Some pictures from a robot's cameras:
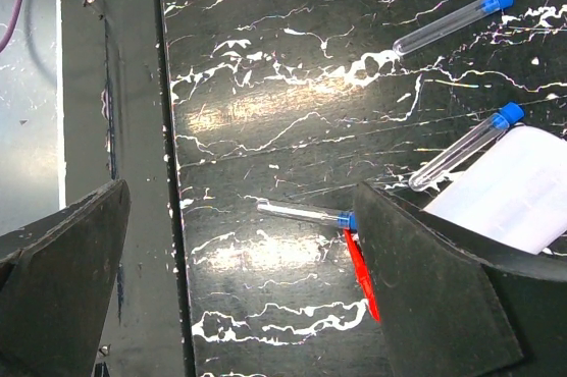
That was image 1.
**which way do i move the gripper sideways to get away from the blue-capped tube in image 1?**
left

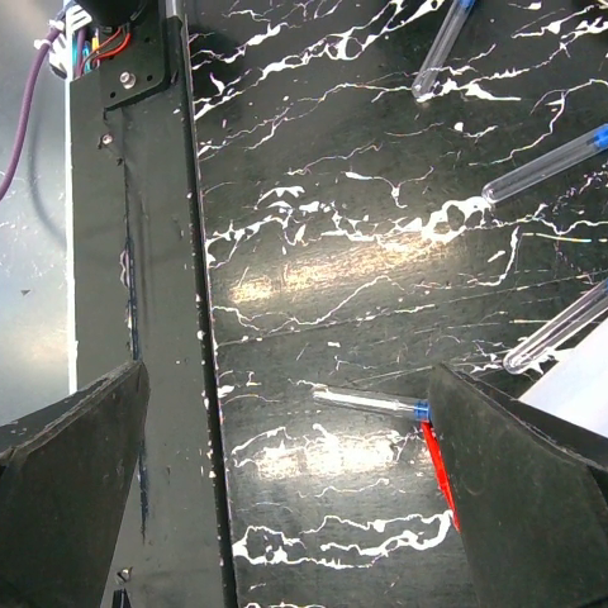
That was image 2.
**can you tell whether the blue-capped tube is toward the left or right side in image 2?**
right

